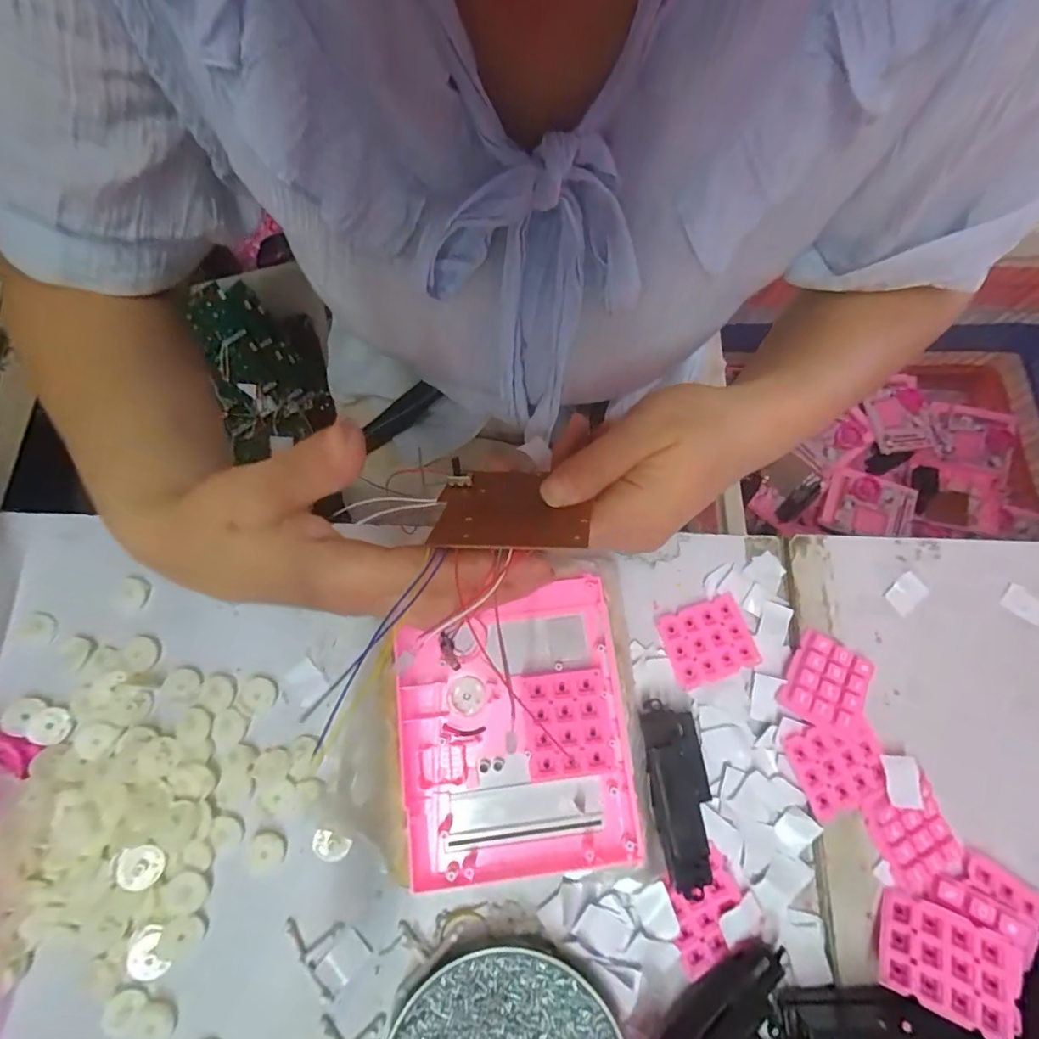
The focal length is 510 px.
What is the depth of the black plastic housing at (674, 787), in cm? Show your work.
Endpoints: (664, 704), (693, 899)
Actual size ≈ 12.1 cm
Size in pixels = √((693 − 664)² + (899 − 704)²) = 197 px
Distance = focal length × actual size ÷ size in pixels = 510 × 12.1 ÷ 197 = 31.3 cm
